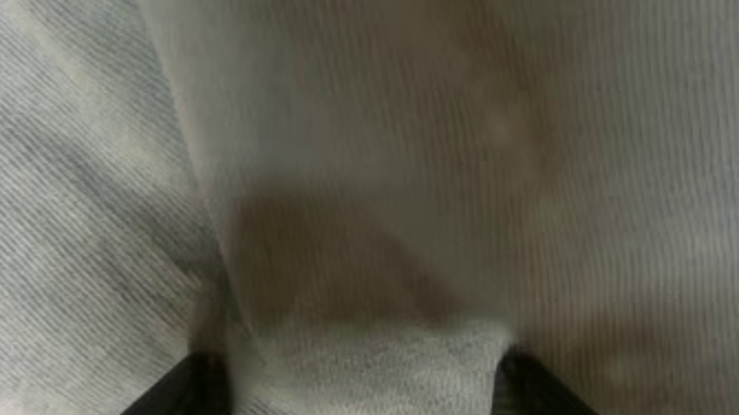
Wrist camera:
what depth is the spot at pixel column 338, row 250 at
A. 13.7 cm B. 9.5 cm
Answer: B
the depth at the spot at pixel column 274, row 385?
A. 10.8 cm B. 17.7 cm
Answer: A
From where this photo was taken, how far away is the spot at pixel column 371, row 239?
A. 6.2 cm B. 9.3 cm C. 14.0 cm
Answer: B
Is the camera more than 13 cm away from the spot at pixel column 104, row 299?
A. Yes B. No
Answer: B
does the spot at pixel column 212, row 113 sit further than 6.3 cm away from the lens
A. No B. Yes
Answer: B
